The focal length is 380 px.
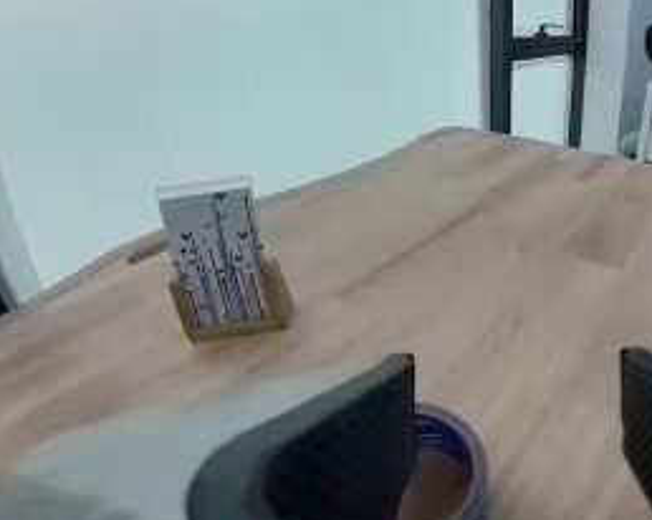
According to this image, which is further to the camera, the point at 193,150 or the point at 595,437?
the point at 193,150

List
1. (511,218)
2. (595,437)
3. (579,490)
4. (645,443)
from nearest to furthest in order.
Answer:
(645,443) → (579,490) → (595,437) → (511,218)

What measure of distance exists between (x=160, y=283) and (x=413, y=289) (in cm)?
31.4

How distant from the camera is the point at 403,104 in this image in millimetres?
1189

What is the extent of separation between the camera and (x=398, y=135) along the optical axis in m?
1.235

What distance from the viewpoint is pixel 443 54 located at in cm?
117.6

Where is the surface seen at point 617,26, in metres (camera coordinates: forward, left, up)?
(1.293, -1.412, 1.186)

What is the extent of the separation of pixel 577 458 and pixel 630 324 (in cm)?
14.6

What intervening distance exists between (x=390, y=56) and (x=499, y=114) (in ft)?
1.911

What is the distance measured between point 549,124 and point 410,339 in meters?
1.913

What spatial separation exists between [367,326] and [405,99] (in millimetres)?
1017

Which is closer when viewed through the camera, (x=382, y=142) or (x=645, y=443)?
(x=645, y=443)

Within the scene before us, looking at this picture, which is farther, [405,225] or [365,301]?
[405,225]

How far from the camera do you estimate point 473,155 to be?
27.34 inches

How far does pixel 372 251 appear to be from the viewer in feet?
1.594

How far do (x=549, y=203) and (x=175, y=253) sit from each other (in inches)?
18.51

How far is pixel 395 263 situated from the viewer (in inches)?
17.82

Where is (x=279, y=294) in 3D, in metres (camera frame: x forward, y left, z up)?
(0.401, 0.045, -0.033)

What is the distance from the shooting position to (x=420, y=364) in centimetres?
32.5

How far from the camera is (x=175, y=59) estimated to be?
81.3cm

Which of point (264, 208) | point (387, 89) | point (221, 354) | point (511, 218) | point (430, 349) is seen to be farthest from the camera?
point (387, 89)

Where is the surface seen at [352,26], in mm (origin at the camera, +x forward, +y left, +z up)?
(975, -29, 644)

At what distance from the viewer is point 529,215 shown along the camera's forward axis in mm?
471
